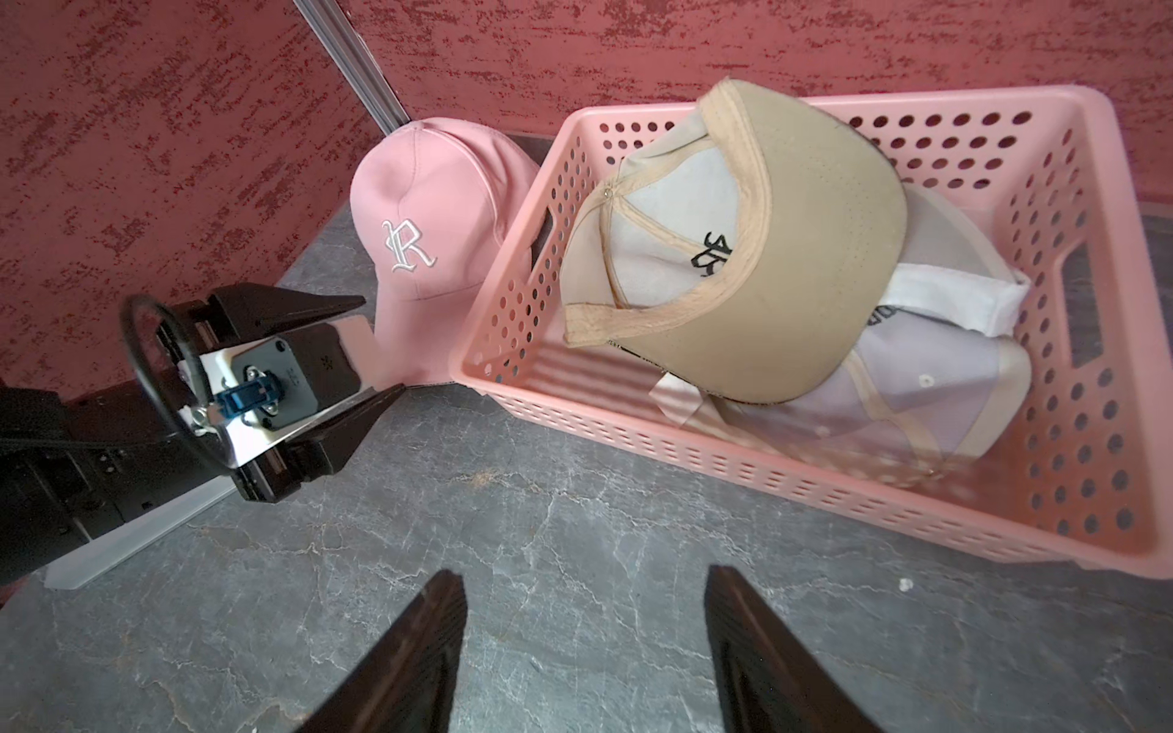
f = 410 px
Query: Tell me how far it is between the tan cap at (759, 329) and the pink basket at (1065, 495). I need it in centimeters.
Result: 15.8
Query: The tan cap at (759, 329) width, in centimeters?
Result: 23.0
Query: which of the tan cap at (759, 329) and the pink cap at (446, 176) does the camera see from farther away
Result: pink cap
